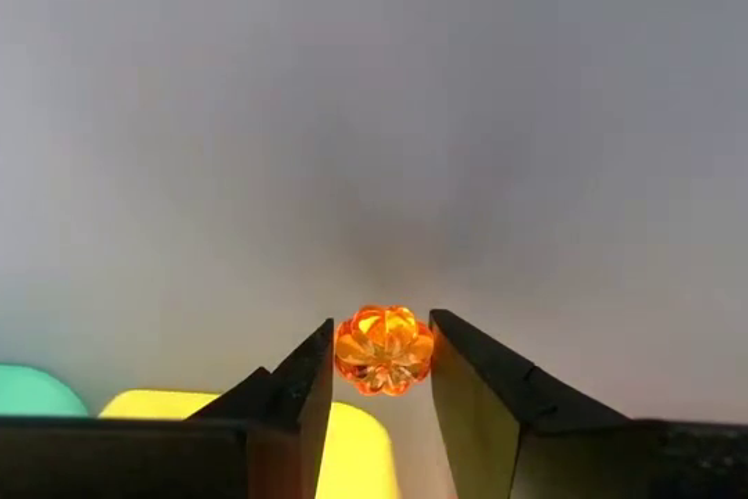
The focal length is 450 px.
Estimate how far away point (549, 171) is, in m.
0.09
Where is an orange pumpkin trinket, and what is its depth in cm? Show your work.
Position in the image: (381, 348)
Endpoints: (385, 305), (385, 394)
Apparent span = 394 - 305 = 89 px
Physical span: about 2.1 cm
Depth = focal length * physical span / apparent span = 450 * 2.1 / 89 = 10.6 cm
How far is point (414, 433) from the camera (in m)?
0.15
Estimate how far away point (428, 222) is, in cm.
10.5
